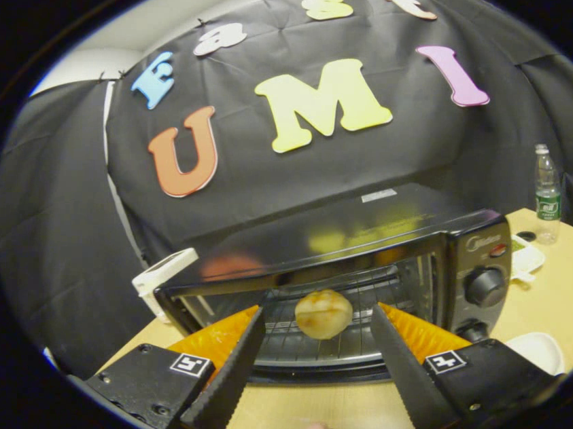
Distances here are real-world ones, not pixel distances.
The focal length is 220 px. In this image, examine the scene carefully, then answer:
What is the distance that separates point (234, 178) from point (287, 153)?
0.613ft

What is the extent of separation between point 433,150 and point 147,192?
3.263 feet

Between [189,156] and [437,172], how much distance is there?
78.0cm

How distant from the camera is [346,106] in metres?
0.538

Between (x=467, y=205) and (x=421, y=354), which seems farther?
(x=467, y=205)

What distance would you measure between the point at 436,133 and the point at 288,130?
429mm

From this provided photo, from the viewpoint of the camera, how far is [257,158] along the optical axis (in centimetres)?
62.5

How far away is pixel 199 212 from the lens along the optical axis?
0.702 metres

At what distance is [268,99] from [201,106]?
256 millimetres

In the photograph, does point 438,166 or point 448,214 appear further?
point 438,166

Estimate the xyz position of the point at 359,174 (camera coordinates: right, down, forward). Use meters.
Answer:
(0.196, -0.124, 0.559)

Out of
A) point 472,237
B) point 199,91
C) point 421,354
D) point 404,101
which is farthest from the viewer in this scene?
point 199,91

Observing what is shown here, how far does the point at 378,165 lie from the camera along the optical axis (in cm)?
54.0

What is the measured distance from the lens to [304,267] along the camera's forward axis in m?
0.162

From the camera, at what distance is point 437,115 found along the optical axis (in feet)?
1.490

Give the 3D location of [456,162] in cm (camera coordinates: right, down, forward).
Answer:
(47.3, -17.7, 46.4)

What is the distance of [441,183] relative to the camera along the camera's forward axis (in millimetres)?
491

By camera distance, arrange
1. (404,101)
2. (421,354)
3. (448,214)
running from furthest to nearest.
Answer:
(404,101) > (448,214) > (421,354)

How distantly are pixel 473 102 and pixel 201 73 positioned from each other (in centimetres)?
97.0

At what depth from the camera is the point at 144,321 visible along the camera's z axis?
602 mm

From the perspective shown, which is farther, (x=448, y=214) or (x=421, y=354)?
(x=448, y=214)

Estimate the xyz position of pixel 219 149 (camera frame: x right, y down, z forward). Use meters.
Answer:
(-0.221, -0.237, 0.657)

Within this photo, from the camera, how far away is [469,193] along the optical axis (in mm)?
464
